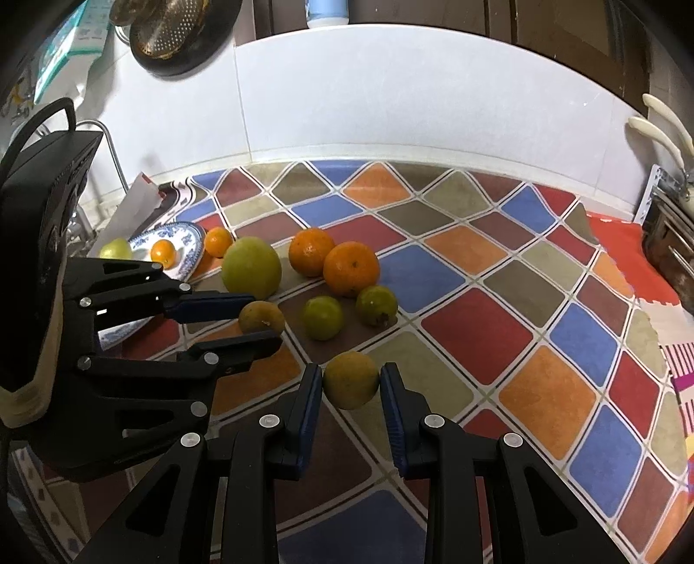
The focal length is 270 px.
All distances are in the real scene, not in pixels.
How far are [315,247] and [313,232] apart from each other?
0.015 meters

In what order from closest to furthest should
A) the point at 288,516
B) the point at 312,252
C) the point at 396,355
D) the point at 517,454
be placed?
the point at 517,454 → the point at 288,516 → the point at 396,355 → the point at 312,252

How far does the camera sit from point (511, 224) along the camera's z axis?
0.288 m

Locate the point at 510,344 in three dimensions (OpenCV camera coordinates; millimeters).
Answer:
(118, 34, 170)

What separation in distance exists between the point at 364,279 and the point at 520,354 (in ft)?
0.423

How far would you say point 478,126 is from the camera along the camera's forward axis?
11.30 inches

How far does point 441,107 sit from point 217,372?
0.386 m

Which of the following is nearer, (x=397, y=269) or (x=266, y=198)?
(x=397, y=269)

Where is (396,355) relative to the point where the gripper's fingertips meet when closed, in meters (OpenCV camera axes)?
(0.029, 0.001, 0.042)

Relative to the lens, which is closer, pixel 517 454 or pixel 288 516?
pixel 517 454

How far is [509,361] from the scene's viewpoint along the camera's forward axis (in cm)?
16.0

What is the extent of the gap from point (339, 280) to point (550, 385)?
0.567 feet

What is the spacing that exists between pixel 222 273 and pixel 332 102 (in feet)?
0.923

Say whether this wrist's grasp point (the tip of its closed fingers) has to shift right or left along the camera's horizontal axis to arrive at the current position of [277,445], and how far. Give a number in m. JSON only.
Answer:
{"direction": "left", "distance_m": 0.023}

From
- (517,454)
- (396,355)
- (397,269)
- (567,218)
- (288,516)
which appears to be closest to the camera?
(517,454)

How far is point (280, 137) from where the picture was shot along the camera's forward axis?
0.343 metres

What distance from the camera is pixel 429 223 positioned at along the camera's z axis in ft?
0.945

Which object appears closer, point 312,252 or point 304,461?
point 304,461

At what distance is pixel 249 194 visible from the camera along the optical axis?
373mm

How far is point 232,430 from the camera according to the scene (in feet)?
0.448

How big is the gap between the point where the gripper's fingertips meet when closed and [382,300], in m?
0.063

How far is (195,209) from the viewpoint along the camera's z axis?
366 mm

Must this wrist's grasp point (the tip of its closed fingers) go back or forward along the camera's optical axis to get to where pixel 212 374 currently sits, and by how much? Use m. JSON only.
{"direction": "back", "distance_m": 0.025}

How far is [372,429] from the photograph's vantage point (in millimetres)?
138

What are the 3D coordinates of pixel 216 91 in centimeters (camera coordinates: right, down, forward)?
(-20.8, -32.2, 28.2)

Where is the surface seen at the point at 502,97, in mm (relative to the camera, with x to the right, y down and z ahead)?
(208, -276, 245)
